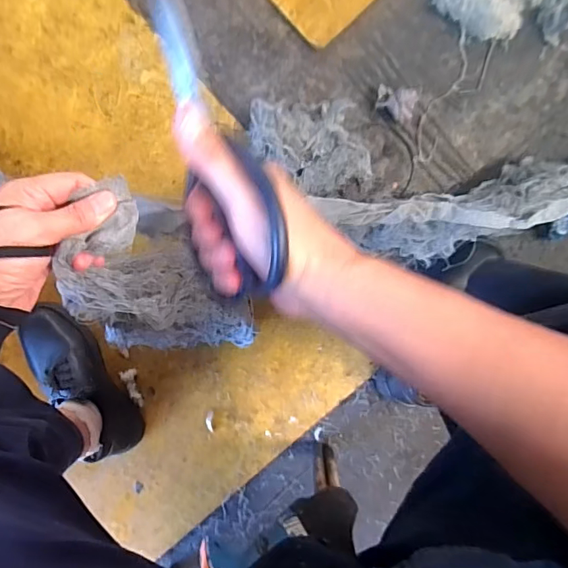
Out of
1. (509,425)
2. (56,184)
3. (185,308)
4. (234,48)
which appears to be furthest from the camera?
(234,48)

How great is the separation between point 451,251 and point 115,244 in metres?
0.525

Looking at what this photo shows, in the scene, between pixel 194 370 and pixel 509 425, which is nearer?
pixel 509 425

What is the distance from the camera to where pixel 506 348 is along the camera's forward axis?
0.250m

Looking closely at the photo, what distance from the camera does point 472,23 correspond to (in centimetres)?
73.7

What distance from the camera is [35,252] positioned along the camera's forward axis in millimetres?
286

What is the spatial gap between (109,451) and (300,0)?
699 mm

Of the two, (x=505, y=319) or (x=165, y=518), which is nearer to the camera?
(x=505, y=319)

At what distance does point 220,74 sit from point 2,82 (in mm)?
332

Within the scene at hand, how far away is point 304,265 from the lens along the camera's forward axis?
0.892 ft

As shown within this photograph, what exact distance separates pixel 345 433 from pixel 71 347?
44.5 cm

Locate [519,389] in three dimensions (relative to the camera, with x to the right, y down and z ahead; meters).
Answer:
(0.111, 0.052, 0.244)

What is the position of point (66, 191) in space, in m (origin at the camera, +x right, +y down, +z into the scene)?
(-0.148, -0.062, 0.320)

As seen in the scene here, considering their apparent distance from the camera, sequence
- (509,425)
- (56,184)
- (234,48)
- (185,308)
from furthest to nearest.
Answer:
(234,48) → (185,308) → (56,184) → (509,425)

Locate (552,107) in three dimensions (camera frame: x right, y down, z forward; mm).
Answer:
(372, -243, 761)

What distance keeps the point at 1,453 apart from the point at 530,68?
81.9 cm

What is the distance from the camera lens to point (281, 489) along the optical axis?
29.97 inches

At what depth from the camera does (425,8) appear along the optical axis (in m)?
0.756

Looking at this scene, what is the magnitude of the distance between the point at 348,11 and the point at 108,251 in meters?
0.585

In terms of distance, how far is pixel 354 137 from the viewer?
0.727m

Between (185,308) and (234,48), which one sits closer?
(185,308)

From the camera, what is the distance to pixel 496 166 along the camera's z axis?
0.749 meters

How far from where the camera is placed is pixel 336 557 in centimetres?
39.8
